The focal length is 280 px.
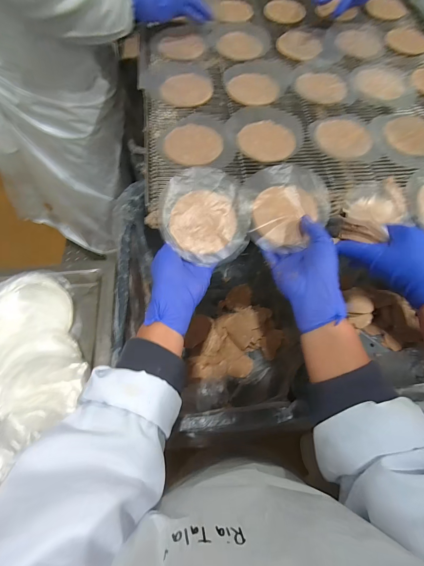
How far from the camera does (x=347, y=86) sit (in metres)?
0.51

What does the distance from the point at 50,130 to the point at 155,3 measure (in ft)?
1.08

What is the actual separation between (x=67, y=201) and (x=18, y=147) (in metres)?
0.18

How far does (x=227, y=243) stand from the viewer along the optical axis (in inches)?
14.77

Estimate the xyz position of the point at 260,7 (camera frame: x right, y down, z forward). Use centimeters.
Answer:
(10.7, -60.9, 62.0)

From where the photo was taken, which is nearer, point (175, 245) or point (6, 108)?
point (175, 245)

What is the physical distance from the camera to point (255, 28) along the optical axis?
562mm

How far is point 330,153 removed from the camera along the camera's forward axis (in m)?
0.43

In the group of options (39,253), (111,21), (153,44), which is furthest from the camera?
(39,253)

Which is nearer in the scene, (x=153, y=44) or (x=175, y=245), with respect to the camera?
(x=175, y=245)

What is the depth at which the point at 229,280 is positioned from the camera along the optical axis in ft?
2.61

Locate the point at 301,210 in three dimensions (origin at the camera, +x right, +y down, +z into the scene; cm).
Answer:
(12.3, -9.9, 38.2)

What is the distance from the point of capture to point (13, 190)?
0.91m

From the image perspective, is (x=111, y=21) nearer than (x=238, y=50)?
Yes

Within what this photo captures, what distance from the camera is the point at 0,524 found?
0.18 metres

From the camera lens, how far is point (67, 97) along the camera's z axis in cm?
57.8

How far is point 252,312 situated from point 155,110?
0.44 meters

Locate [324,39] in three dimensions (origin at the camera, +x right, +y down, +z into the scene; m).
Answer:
(0.228, -0.493, 0.568)

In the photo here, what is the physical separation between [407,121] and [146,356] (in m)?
0.55

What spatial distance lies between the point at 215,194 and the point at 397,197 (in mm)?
260

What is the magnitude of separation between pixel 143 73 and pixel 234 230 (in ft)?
1.18

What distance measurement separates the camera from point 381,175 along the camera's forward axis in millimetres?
423

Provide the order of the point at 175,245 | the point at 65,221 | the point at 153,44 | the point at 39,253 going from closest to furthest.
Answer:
the point at 175,245
the point at 153,44
the point at 65,221
the point at 39,253
